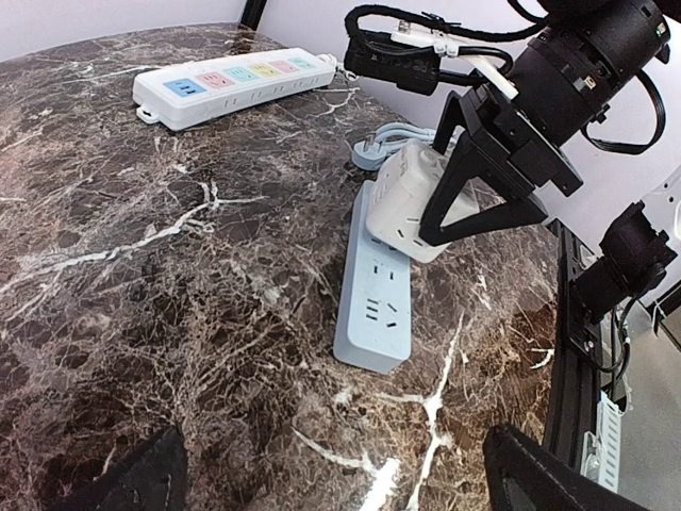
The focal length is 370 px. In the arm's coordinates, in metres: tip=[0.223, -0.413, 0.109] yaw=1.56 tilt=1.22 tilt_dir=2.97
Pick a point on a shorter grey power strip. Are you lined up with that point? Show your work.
Shorter grey power strip: pixel (372, 341)
Where the gripper would land if lowered vertically: (263, 487)
Offset right in the image ≈ 0.052 m
Offset up in the image ≈ 0.087 m
Image right, in the arm's axes = (cos(yaw), sin(yaw)) = (cos(1.56), sin(1.56)) = (0.011, 1.000)
Image up, in the arm's axes = (-sin(yaw), cos(yaw)) = (-1.000, 0.011)
Move = offset right * image right + offset up * image up = 0.052 * (0.011, 1.000) + 0.087 * (-1.000, 0.011) = (-0.086, 0.053) m
Target = tip + move = (0.223, -0.413) + (-0.086, 0.053) = (0.137, -0.360) m
Distance to move = sqrt((-0.086)^2 + 0.053^2) = 0.101 m
Lined up (within 0.02 m)? 0.101 >= 0.02, so no
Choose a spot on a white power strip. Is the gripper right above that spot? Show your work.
White power strip: pixel (181, 96)
Where the gripper would land if lowered vertically: (263, 487)
Offset right in the image ≈ -0.128 m
Offset up in the image ≈ 0.288 m
Image right, in the arm's axes = (cos(yaw), sin(yaw)) = (cos(1.56), sin(1.56)) = (0.011, 1.000)
Image up, in the arm's axes = (-sin(yaw), cos(yaw)) = (-1.000, 0.011)
Move = offset right * image right + offset up * image up = -0.128 * (0.011, 1.000) + 0.288 * (-1.000, 0.011) = (-0.289, -0.125) m
Target = tip + move = (0.223, -0.413) + (-0.289, -0.125) = (-0.066, -0.538) m
Distance to move = sqrt((-0.289)^2 + (-0.125)^2) = 0.315 m
Lined up (within 0.02 m)? 0.315 >= 0.02, so no
